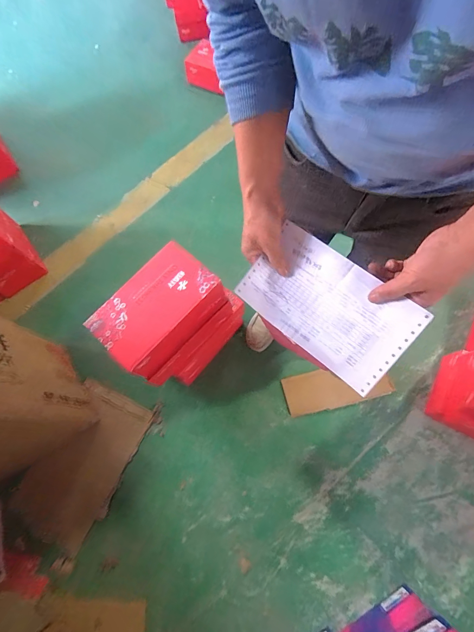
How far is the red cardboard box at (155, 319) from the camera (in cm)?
85.5
